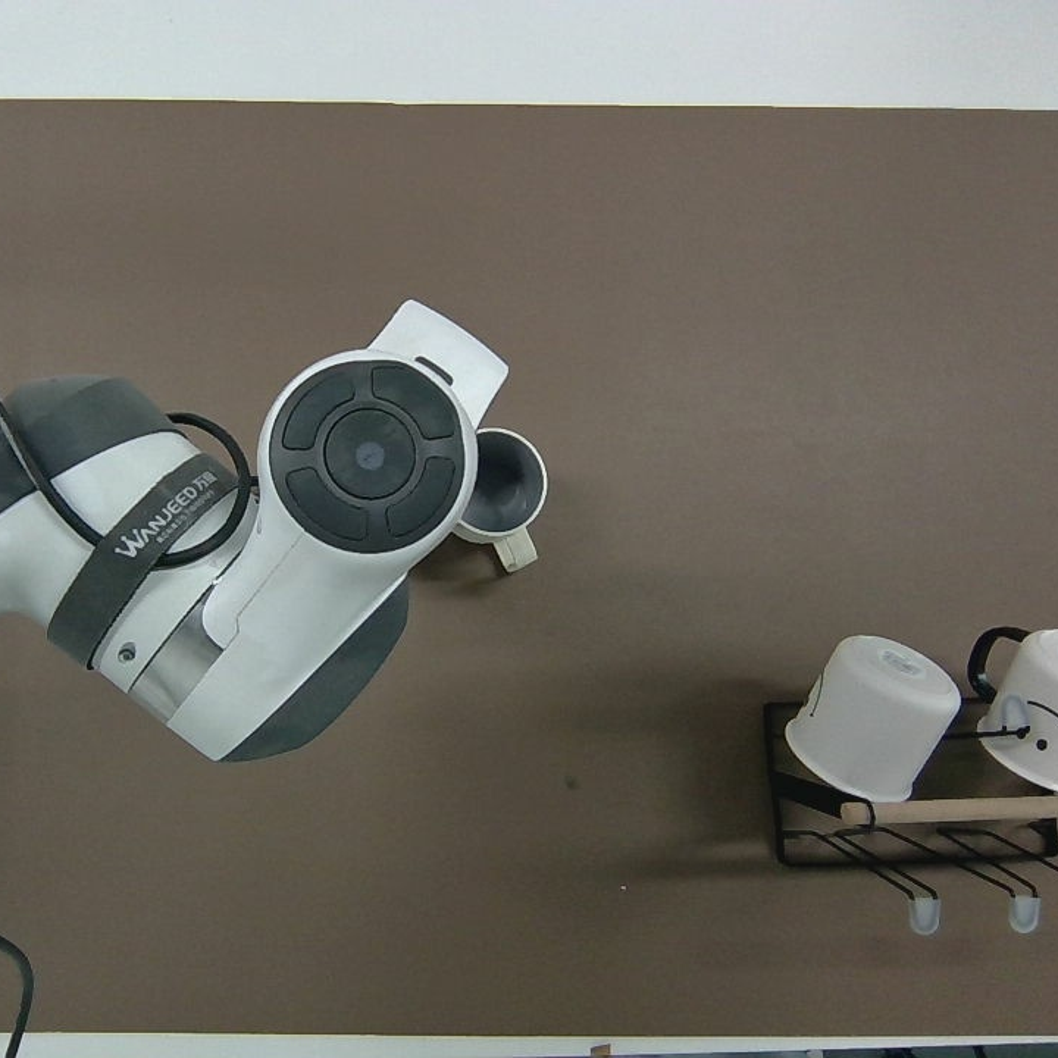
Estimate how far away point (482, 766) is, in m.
0.84
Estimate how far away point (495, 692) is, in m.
0.84
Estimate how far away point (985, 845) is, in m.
0.82
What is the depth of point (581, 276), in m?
0.88
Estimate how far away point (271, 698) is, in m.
0.38
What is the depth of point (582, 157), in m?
0.89
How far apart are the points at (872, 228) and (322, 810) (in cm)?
69.2
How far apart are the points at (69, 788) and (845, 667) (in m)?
0.61
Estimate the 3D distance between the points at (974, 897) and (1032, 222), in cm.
57.8
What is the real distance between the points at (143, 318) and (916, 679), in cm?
67.3
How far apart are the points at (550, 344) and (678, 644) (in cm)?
27.9
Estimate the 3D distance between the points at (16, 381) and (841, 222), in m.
0.73
